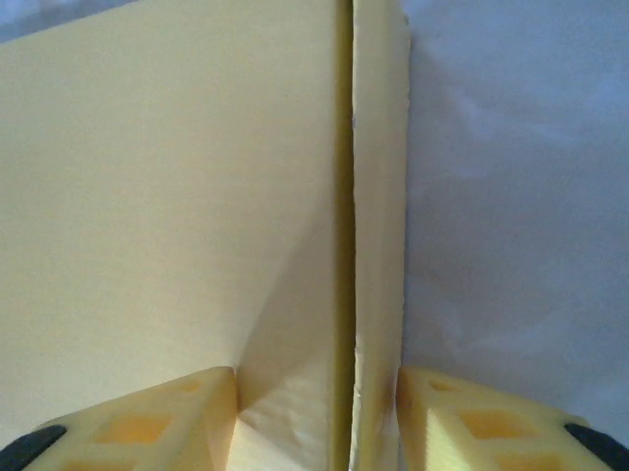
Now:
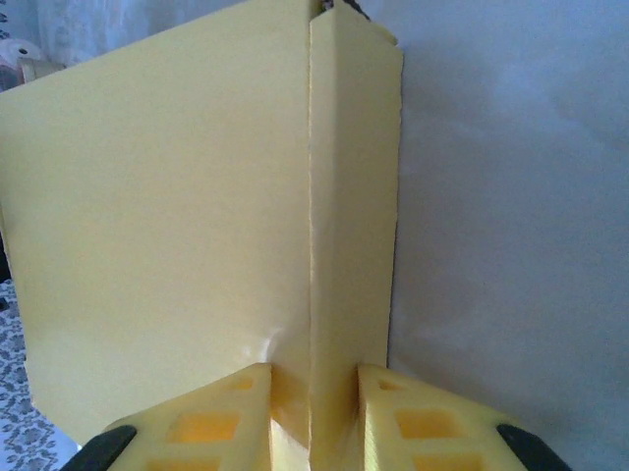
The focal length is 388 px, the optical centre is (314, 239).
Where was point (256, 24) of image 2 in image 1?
out of view
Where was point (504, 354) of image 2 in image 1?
[599, 358]
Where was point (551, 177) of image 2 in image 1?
out of view
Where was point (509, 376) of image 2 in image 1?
[604, 378]
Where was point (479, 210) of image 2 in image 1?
[577, 216]
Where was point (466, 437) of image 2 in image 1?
on the gripper
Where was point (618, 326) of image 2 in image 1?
out of view
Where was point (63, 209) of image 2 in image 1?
out of view
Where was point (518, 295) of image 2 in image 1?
[619, 300]
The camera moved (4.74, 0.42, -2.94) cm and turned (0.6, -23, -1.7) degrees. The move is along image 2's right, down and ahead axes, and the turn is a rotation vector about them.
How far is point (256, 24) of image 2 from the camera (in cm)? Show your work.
In image 1: out of view, so can't triangulate
Estimated depth ≈ 7.7 cm
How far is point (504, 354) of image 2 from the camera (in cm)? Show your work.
In image 1: (599, 358)
Lens distortion: small
With the camera's turn undone = (599, 358) rotated by (-0.6, 23, 1.7) degrees = (963, 449)
Disparity in x = 963 - 504 = 459 px
Pixels from centre = 963 - 314 = 649 px
Depth = (focal length × move right - pixels from centre × move ahead) / disparity = (388 × 4.74 - 649 × (-2.94)) / 459 = (1839.12 - (-1908.06)) / 459 = 3747.18 / 459 = 8.2 cm
